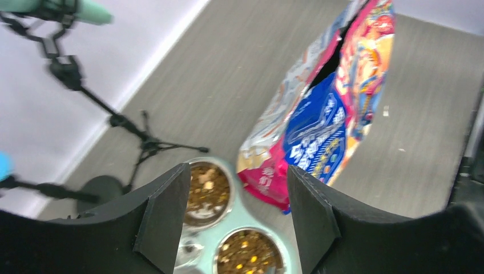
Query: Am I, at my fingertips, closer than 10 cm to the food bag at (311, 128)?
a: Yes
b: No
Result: b
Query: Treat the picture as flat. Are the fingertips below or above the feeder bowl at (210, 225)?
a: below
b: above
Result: b
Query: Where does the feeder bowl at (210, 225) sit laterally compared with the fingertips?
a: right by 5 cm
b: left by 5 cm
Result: b
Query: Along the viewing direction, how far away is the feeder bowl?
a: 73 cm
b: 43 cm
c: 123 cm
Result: b
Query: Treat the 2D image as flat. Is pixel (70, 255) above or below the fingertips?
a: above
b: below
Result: b
